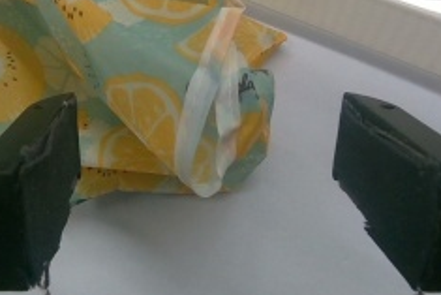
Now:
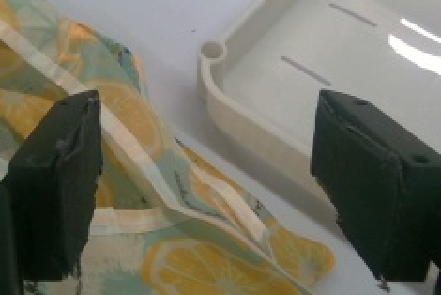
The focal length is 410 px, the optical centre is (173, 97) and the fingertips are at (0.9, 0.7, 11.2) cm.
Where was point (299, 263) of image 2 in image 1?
[257, 35]
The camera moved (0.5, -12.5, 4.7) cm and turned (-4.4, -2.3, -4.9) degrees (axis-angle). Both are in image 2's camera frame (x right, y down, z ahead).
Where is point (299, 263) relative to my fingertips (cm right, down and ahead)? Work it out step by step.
In image 1: (257, 35)
Lens distortion: small
Corrected for the turn = (257, 35) rotated by (4.4, 2.3, 4.9) degrees = (282, 10)
Disparity in y = 10 - 263 = -253 px
Pixels from centre = 10 - 97 = -87 px
Depth = (focal length × move down - pixels from centre × move ahead) / disparity = (410 × (-12.5) - (-87) × 4.7) / (-253) = (-5125 - (-408.9)) / (-253) = -4716.1 / (-253) = 18.6 cm
Right of the camera = (x - centre x) × depth / focal length = (299 - 173) × 18.6 / 410 = 5.7 cm
Down from the camera = (y - centre y) × depth / focal length = (263 - 97) × 18.6 / 410 = 7.5 cm
From the fingertips = (right, down, depth) - fingertips = (5.7, 7.5, 18.6) - (0.9, 0.7, 11.2) = (4.8, 6.8, 7.4) cm
Between the fingers? no
